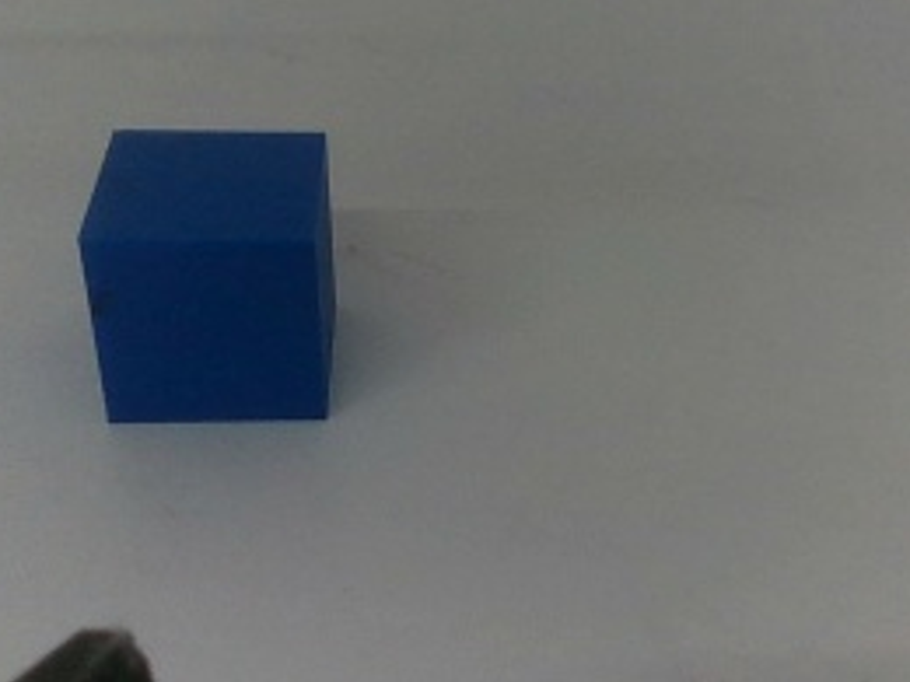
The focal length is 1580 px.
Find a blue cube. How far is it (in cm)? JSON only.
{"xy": [204, 243], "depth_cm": 35.2}
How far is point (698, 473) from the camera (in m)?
0.377
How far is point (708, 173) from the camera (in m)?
0.503
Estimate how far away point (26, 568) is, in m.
0.337
